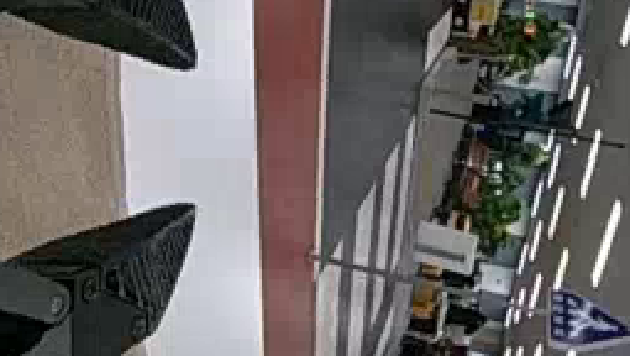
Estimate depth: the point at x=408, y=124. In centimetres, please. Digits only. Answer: 649.6
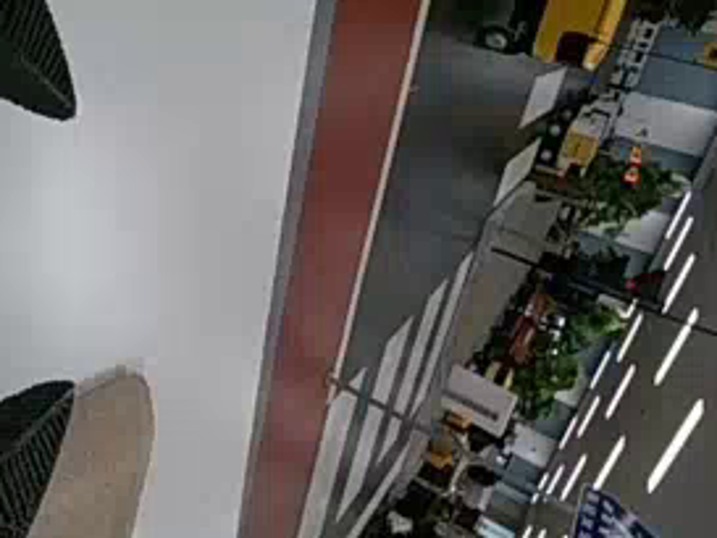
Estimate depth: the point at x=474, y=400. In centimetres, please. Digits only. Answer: 783.9
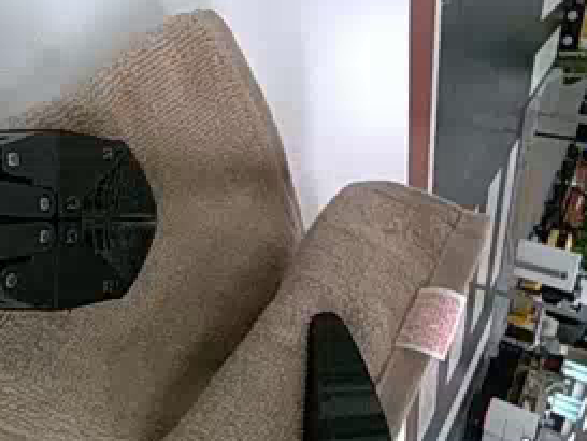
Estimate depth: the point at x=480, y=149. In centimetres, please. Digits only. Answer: 445.7
